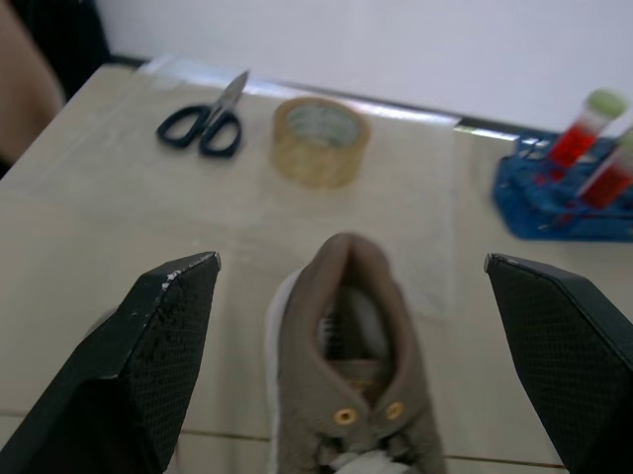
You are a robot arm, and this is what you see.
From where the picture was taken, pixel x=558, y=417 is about 7cm away.
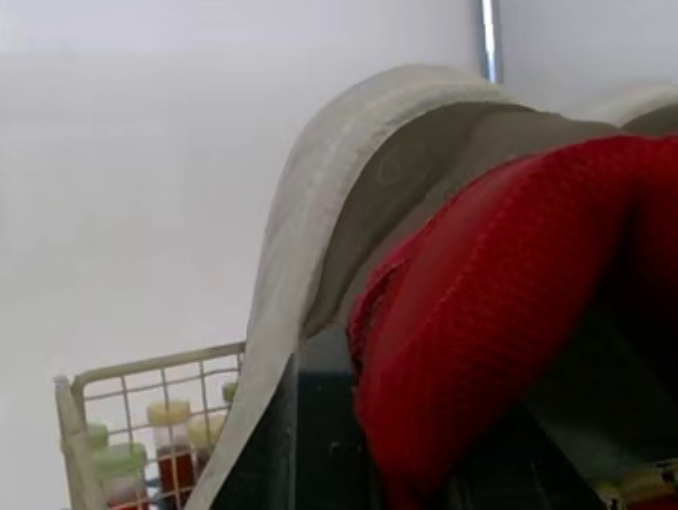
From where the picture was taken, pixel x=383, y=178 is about 17cm away.
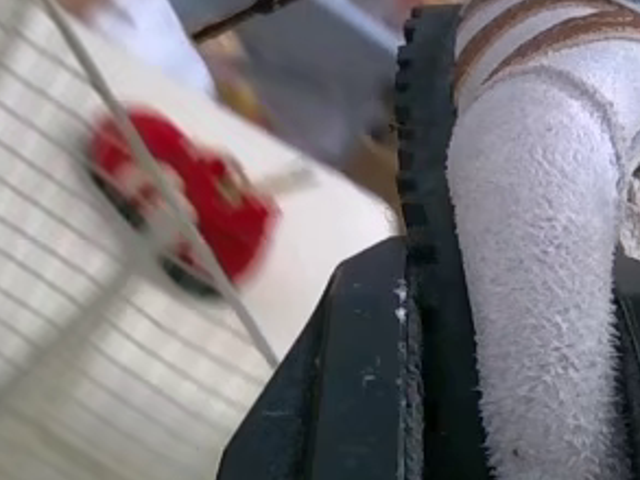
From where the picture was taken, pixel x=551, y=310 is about 7cm away.
